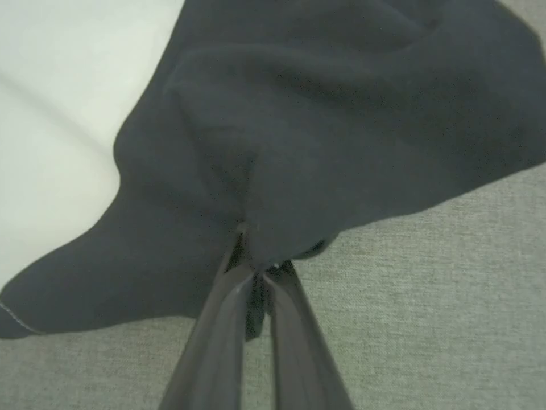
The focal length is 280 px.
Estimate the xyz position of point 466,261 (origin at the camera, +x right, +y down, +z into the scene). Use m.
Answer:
(0.092, 0.027, 0.140)

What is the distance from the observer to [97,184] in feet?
0.44

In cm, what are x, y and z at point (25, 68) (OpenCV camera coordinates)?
(-13.8, -7.7, 14.0)

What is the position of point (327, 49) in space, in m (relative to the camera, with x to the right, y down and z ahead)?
(0.028, -0.079, 0.145)

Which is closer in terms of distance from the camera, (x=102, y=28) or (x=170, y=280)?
(x=170, y=280)

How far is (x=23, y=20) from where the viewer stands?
144mm

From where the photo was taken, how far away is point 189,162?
0.13 metres

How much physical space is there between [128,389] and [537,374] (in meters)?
0.19

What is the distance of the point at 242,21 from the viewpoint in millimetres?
146

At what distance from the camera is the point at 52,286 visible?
12.2cm

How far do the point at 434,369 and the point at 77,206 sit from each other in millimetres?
188

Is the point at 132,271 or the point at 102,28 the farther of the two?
the point at 102,28

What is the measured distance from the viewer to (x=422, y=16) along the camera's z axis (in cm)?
14.9

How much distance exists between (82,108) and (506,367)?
0.803ft

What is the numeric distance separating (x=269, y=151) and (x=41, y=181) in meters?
0.12

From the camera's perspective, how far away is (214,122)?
0.421 ft

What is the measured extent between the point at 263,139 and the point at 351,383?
4.62 inches

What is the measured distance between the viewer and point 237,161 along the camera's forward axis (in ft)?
0.41

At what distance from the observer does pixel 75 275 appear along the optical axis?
0.406 ft

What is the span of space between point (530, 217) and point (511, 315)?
49mm
